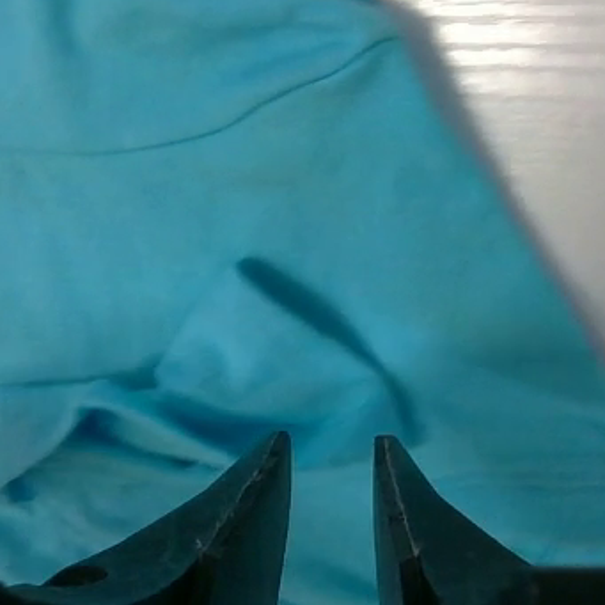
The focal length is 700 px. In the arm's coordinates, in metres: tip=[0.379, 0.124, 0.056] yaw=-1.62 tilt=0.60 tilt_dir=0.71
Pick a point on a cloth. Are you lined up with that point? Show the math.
Cloth: pixel (130, 208)
Where the gripper would land if lowered straight down: (397, 379)
Gap right in the picture ≈ -0.080 m
Gap up in the picture ≈ 0.037 m
Picture right, in the arm's axes = (cos(yaw), sin(yaw)) = (cos(-1.62), sin(-1.62)) = (-0.049, -0.999)
Picture up, in the arm's axes = (-sin(yaw), cos(yaw)) = (0.999, -0.049)
Move = gap right × picture right + gap up × picture up = -0.080 × (-0.049, -0.999) + 0.037 × (0.999, -0.049) = (0.041, 0.078) m
Goal = tip + move = (0.379, 0.124) + (0.041, 0.078) = (0.420, 0.202) m
Length of the move = √(0.041² + 0.078²) = 0.088 m
Lined up (within 0.02 m)? 0.088 ≥ 0.02, so no
